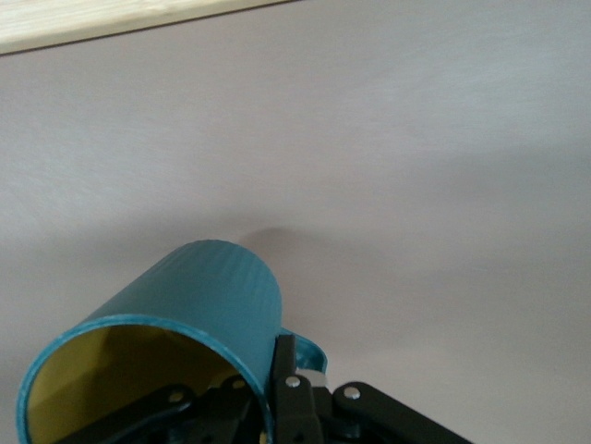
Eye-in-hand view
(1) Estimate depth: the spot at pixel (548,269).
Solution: about 0.237 m
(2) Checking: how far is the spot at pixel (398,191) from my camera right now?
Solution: about 0.234 m
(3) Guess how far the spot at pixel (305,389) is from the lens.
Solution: about 0.112 m
